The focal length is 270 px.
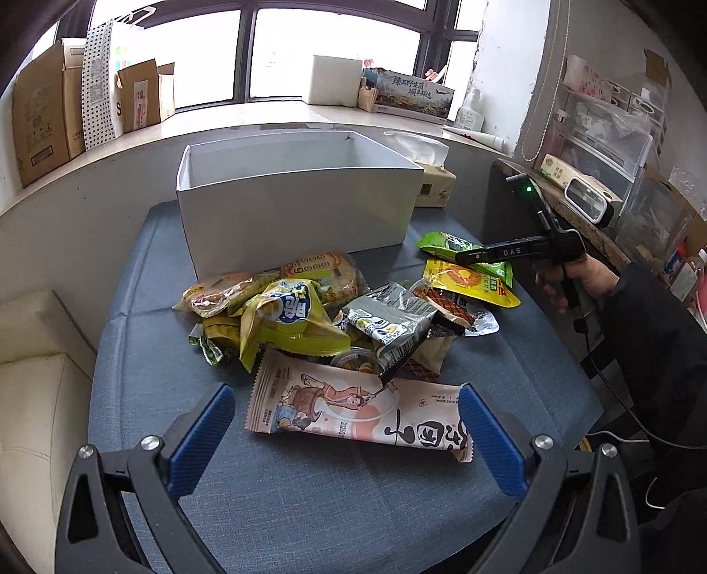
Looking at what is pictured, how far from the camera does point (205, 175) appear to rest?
358 mm

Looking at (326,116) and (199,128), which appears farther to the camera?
(326,116)

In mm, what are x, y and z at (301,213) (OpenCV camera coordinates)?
(-51, -100, 277)

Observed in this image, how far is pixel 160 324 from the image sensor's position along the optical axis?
23.7 cm

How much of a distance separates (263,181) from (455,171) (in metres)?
0.57

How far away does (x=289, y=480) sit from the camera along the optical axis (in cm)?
16.6

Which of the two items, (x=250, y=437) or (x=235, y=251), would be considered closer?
(x=250, y=437)

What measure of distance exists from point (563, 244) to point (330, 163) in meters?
0.40

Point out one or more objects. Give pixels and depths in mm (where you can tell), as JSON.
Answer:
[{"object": "cluttered shelf", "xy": [610, 146]}, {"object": "white seat", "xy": [40, 398]}, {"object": "green packet", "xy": [446, 245], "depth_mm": 380}, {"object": "empty white box", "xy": [296, 199], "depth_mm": 262}, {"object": "long beige packet", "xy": [358, 411], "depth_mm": 192}]

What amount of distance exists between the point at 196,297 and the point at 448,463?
26.1cm

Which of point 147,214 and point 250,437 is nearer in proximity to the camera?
point 250,437

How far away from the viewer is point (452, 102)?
0.77 m

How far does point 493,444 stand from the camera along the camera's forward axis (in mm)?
75

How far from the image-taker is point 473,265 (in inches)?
13.49

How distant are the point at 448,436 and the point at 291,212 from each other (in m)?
0.26

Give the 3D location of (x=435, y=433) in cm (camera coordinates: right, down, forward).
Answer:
(6.5, 9.7, 18.2)

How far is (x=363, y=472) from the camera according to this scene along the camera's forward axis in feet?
0.58

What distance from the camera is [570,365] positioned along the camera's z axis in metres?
0.27
